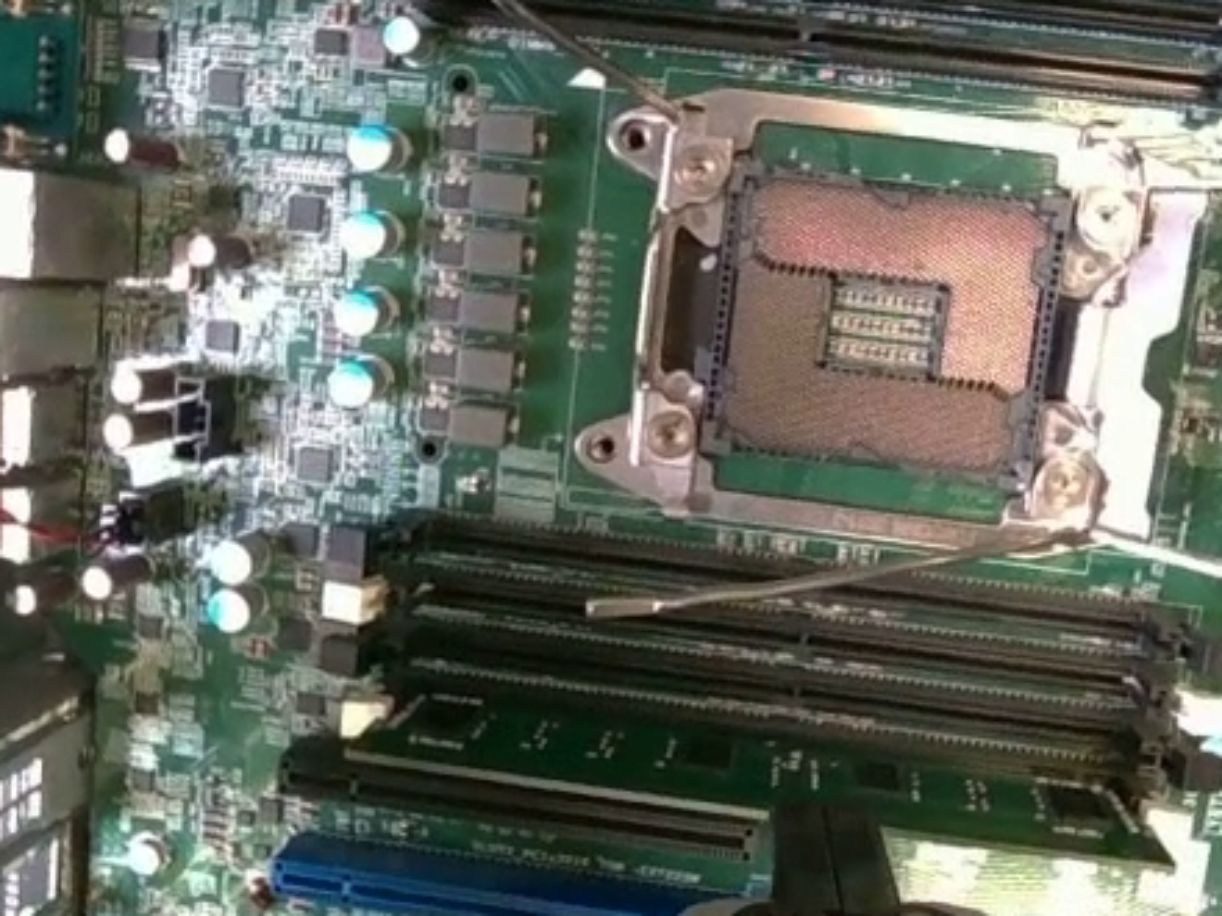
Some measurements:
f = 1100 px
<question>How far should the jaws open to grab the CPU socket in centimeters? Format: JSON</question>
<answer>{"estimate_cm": 5.9}</answer>
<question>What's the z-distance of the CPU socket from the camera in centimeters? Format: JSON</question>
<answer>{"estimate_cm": 19.6}</answer>
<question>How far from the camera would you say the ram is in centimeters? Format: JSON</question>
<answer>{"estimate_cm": 19.7}</answer>
